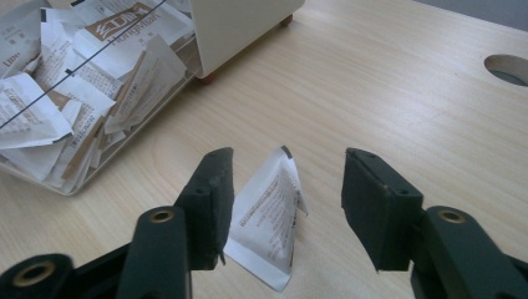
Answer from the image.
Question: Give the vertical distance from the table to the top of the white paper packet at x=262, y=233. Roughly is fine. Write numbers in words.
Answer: Two centimetres.

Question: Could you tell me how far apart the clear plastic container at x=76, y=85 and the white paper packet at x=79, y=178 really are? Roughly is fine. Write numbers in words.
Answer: Six centimetres.

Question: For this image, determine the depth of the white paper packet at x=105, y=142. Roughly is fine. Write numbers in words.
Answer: Seventeen centimetres.

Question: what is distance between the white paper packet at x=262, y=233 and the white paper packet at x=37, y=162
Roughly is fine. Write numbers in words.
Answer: Thirteen centimetres.

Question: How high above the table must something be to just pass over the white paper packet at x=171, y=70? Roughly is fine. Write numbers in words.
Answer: Six centimetres.

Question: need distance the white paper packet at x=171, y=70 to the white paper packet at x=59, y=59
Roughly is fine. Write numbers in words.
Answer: Seven centimetres.

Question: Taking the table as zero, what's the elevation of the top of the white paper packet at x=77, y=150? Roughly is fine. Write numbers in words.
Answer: Four centimetres.

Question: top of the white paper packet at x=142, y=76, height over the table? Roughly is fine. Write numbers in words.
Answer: Five centimetres.

